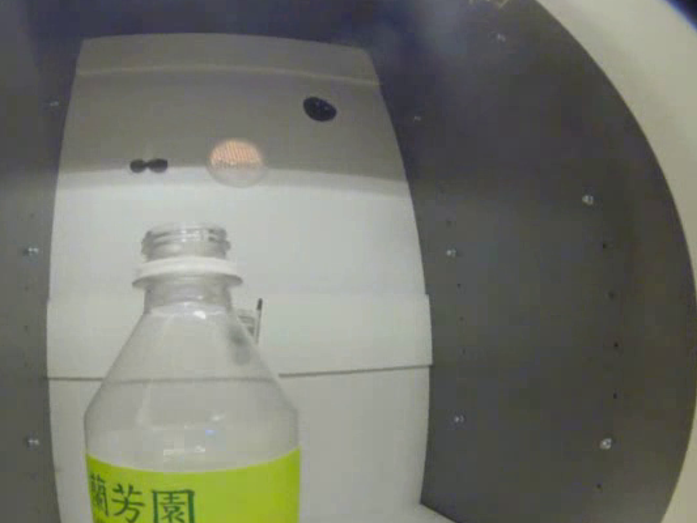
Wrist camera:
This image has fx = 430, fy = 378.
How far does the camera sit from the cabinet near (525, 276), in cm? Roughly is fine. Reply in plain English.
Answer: The cabinet near (525, 276) lies at roughly 31 cm from the camera.
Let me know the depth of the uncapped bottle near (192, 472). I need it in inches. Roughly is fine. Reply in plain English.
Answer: From where the picture was taken, the uncapped bottle near (192, 472) is about 3 in away.
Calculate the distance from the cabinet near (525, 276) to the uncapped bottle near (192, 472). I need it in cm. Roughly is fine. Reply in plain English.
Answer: The real-world distance between the cabinet near (525, 276) and the uncapped bottle near (192, 472) is approximately 29 cm.
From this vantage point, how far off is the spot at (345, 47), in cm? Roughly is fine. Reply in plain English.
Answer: From where the picture was taken, the spot at (345, 47) is about 53 cm away.
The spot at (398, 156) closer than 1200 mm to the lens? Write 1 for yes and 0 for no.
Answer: 1
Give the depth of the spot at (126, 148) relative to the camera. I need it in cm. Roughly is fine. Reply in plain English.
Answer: From the viewpoint of this photo, the spot at (126, 148) is 38 cm away.
